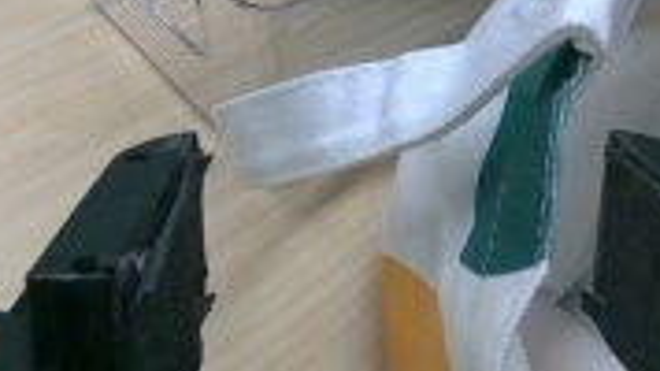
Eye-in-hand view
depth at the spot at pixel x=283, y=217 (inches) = 11.3
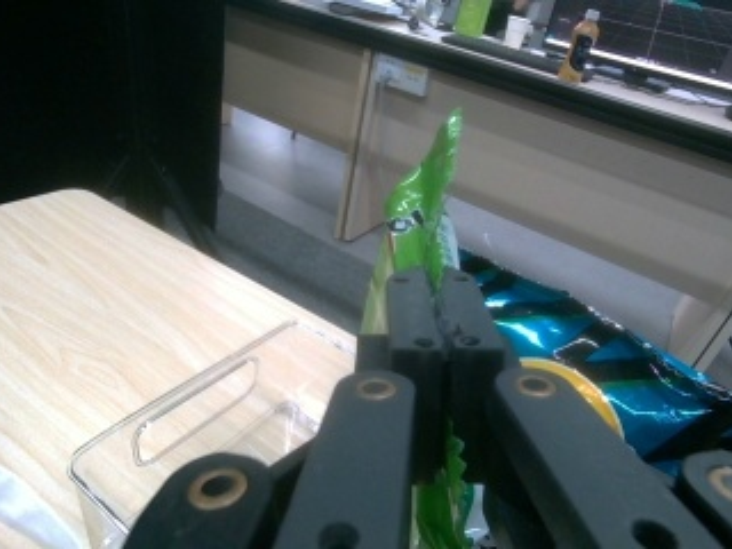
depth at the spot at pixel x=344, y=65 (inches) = 60.1
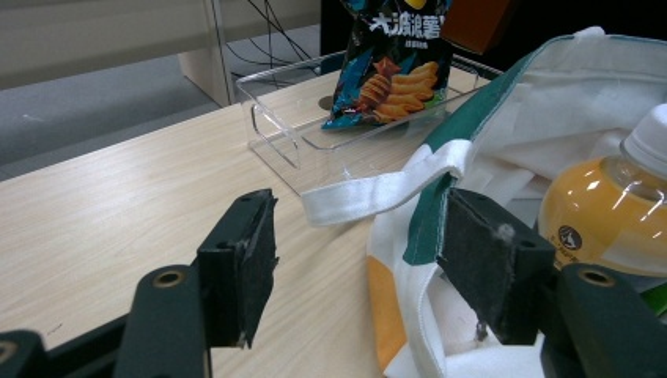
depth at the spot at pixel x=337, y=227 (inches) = 12.0
